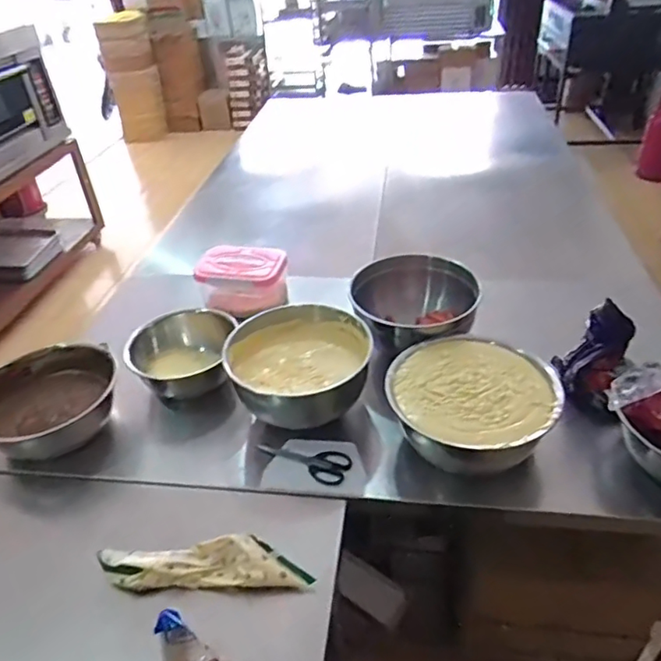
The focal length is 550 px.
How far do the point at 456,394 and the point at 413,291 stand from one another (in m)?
0.39

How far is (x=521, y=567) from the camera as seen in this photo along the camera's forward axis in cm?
127.3

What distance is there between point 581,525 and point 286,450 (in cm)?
56.0

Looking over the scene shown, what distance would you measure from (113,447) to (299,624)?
0.57 meters

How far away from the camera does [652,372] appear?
0.96 m

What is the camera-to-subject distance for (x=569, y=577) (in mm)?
1215

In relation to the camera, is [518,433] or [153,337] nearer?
[518,433]

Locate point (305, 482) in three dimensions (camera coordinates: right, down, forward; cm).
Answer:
(-4.5, 28.0, 101.4)

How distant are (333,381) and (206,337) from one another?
14.10 inches

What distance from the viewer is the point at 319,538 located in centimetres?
90.4

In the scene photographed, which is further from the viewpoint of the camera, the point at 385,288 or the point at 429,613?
the point at 429,613

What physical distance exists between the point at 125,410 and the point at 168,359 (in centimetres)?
14.6

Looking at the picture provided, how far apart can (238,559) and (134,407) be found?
1.535 ft

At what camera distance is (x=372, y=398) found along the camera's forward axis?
1.18 metres

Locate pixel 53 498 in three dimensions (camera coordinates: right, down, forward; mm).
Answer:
(-557, 338, 1109)

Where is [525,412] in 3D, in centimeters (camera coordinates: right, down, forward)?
(33.8, 14.2, 95.4)

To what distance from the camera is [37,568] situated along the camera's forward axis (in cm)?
102.1

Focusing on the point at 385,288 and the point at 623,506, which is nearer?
the point at 623,506

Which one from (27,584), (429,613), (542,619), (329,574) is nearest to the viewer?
(329,574)

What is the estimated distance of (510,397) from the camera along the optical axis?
100.3 centimetres

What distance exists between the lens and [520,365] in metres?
1.04

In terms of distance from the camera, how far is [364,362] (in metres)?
1.09

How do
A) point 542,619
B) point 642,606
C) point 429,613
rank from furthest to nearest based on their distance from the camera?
1. point 429,613
2. point 542,619
3. point 642,606
